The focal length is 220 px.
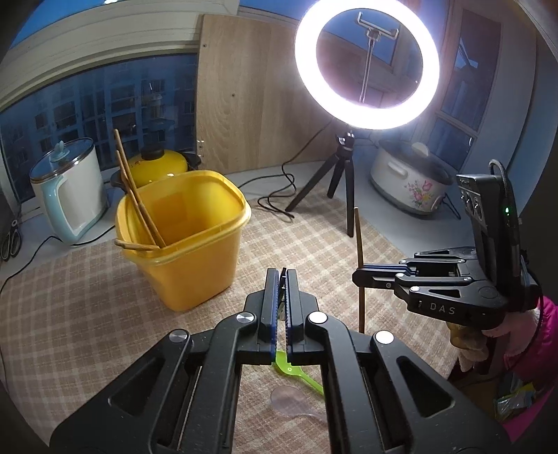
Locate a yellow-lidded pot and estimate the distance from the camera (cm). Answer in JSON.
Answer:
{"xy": [159, 166], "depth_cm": 34.6}

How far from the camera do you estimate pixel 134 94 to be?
36.8 cm

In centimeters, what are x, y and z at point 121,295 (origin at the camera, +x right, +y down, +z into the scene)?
(-23.5, 11.1, 24.2)

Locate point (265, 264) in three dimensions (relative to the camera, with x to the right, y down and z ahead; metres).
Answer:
(-0.024, 0.072, 0.347)

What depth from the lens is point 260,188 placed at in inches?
20.45

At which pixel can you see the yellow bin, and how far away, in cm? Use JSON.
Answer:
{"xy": [195, 251], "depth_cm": 18.9}

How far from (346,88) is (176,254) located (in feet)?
1.13

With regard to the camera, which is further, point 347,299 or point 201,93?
point 201,93

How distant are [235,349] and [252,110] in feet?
1.74

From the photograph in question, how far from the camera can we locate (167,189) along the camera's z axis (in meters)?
0.25

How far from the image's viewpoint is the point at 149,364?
0.160 feet

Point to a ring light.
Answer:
[366,66]

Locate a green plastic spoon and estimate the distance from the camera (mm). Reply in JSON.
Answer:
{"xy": [296, 372], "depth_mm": 217}

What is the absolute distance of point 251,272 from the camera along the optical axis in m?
0.33

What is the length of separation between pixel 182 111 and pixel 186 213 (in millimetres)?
363

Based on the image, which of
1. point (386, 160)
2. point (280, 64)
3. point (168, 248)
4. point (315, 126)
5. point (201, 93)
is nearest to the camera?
point (168, 248)

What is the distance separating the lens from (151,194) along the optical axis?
0.756ft

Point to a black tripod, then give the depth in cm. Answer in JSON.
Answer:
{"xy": [350, 189], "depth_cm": 40.0}

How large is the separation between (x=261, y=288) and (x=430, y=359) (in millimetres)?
319

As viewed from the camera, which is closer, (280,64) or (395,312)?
(395,312)

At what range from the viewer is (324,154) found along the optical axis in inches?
28.33

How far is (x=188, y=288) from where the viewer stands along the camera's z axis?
22.4 cm

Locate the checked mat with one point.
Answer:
(70, 314)
